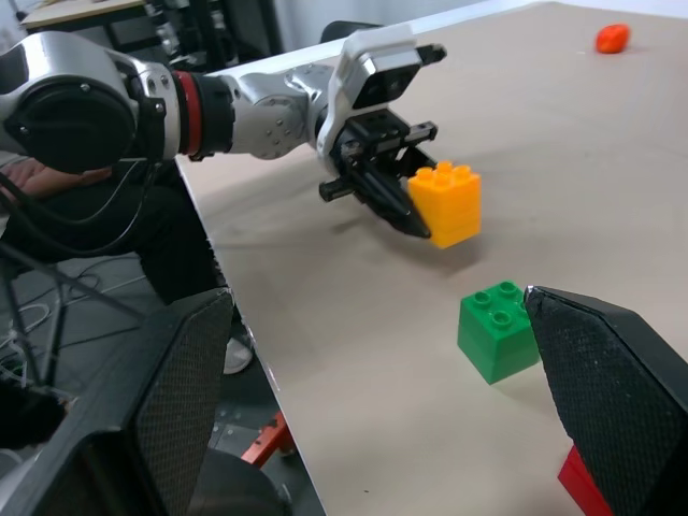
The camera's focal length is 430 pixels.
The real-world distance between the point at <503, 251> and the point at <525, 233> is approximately 2.4 centimetres.
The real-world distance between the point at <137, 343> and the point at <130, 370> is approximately 0.7 centimetres.
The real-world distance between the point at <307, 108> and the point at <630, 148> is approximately 27.4 centimetres.
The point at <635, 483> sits 6.5 centimetres from the camera.
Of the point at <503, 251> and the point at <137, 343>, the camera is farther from the point at <503, 251>.
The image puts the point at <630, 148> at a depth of 35.6 centimetres.
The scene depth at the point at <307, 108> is 32.9 centimetres.
